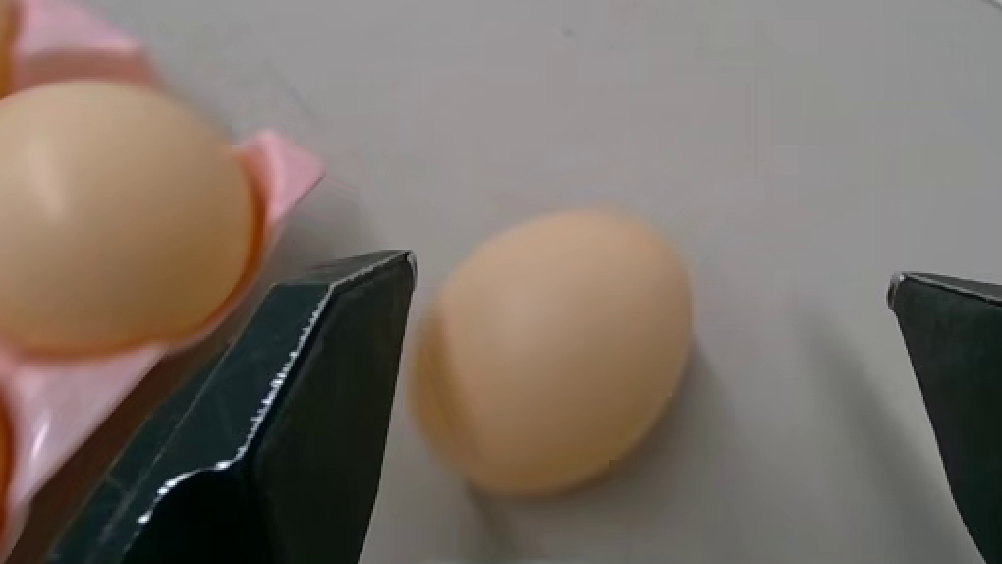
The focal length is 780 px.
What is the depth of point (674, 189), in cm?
15.6
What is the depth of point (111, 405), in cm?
10.1
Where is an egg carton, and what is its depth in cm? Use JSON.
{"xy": [52, 397], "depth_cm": 9.7}
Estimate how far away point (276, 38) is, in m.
0.163
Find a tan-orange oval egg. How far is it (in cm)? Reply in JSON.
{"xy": [551, 356], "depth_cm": 10.2}
